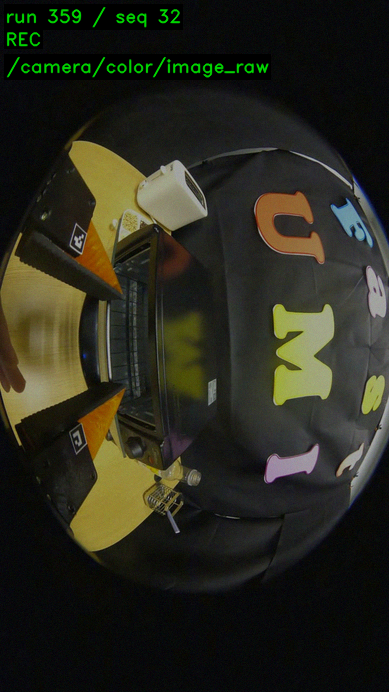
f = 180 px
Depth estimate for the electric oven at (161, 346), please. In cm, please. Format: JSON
{"result_cm": 17.8}
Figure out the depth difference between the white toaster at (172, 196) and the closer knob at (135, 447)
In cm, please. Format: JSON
{"result_cm": 13.1}
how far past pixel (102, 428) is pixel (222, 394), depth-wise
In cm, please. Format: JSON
{"result_cm": 43.9}
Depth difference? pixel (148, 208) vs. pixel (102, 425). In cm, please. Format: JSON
{"result_cm": 25.0}
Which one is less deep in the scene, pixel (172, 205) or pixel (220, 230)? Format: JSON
{"result": "pixel (172, 205)"}
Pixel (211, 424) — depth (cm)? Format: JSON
{"result_cm": 56.0}
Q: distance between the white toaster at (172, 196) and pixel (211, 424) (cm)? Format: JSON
{"result_cm": 71.4}
